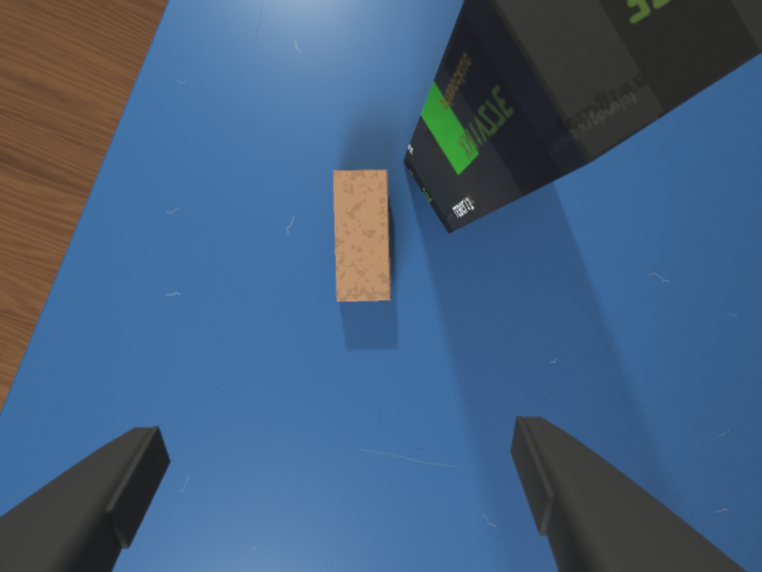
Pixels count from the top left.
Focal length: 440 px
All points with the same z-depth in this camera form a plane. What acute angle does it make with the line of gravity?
about 87 deg

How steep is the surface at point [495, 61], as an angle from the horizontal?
about 90 deg

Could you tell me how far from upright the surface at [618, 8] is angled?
about 90 deg

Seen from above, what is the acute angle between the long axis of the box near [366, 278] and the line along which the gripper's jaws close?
about 90 deg

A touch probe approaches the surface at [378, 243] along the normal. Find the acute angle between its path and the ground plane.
about 90 deg

